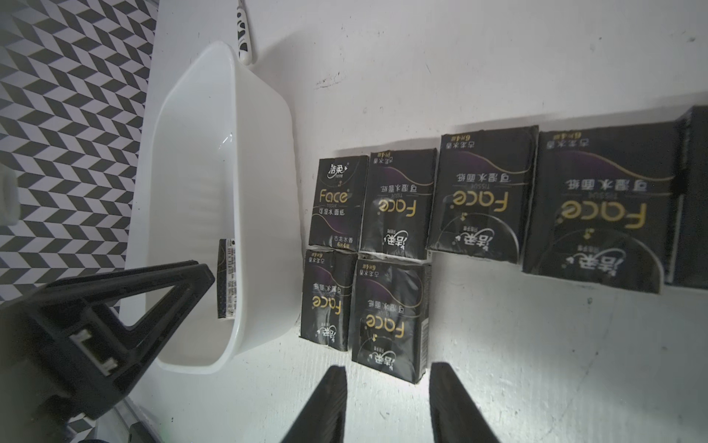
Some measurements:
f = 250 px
**Please tell me the depth of the pocket tissues @ (x=335, y=203) as seen from the camera. I need it in cm.**
The camera is 17.0 centimeters from the pocket tissues @ (x=335, y=203).

**Need to know how long the pocket tissues @ (x=335, y=203) is before moving on. I need it in cm.**
About 5.9 centimeters, I think.

